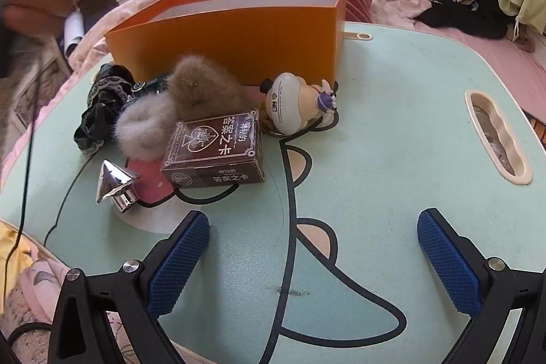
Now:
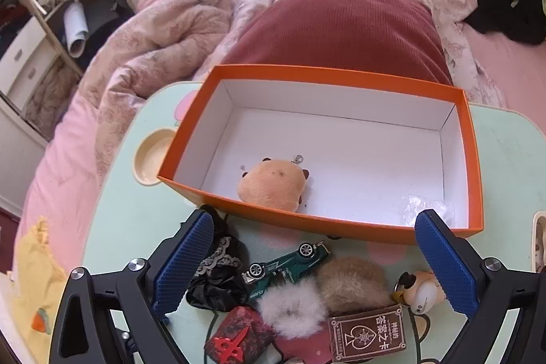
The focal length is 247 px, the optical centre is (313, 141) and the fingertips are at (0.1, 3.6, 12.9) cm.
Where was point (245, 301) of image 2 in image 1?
[115, 122]
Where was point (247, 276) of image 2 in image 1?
[127, 99]
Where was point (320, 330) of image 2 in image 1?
[161, 135]
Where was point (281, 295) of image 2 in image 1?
[139, 102]
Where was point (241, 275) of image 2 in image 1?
[123, 102]
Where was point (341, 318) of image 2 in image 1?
[188, 120]
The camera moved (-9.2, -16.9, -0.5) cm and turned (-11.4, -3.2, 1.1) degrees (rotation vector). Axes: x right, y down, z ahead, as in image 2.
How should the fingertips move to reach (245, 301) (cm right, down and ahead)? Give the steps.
Match in image 1: (115, 122)
Lens distortion: too large to triangulate
Depth: about 15.3 cm
Right of the camera: about -5.1 cm
Down from the camera: about 12.1 cm
From the fingertips = (right, down, depth) - fingertips = (-5.1, 12.1, 15.3) - (0.1, 3.6, 12.9) = (-5.2, 8.5, 2.4) cm
If I closed now, would that point be between the fingertips? no
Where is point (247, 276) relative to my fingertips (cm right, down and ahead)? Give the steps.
Match in image 1: (127, 99)
Lens distortion: too large to triangulate
Depth: about 16.4 cm
Right of the camera: about -5.1 cm
Down from the camera: about 10.3 cm
From the fingertips = (right, down, depth) - fingertips = (-5.1, 10.3, 16.4) - (0.1, 3.6, 12.9) = (-5.2, 6.7, 3.5) cm
If I closed now, would that point be between the fingertips? no
